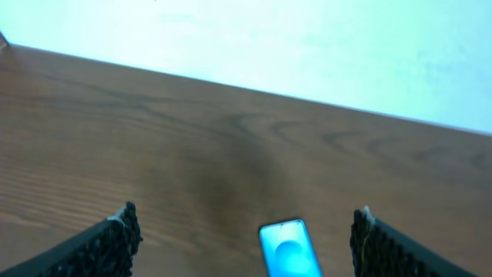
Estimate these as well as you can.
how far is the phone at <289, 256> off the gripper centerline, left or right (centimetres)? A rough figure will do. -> right 6 centimetres
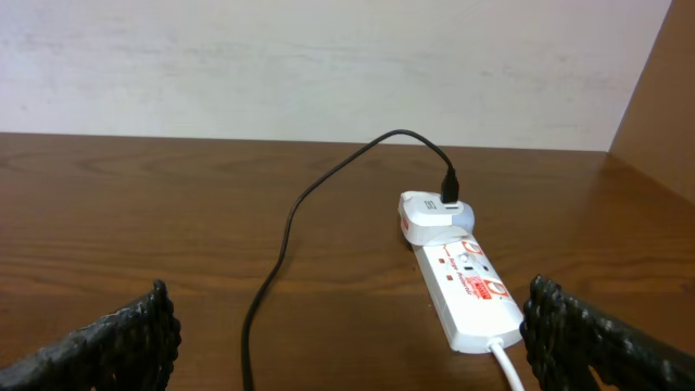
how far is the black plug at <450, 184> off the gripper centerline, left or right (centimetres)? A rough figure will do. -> right 10 centimetres
